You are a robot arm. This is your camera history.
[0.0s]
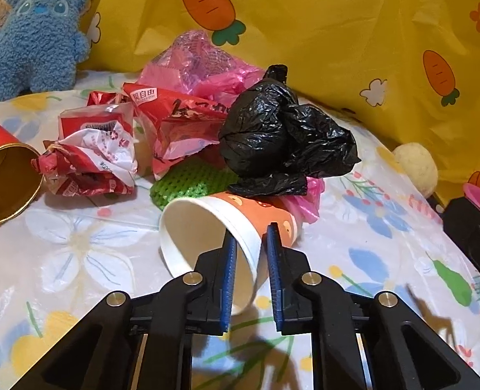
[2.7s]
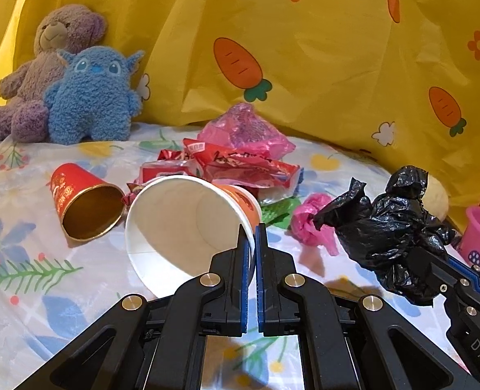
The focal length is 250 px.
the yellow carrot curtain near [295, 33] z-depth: 423 mm
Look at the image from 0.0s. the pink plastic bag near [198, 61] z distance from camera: 197 mm
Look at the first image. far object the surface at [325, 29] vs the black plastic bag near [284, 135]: The surface at [325, 29]
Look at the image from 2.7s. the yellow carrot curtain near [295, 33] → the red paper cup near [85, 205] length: 486 mm
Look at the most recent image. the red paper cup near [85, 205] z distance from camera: 272 mm
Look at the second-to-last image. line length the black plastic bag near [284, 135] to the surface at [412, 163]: 457 mm
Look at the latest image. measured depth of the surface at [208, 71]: 481 mm
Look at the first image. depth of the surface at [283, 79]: 179 mm
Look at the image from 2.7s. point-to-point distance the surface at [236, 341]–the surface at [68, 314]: 144 mm
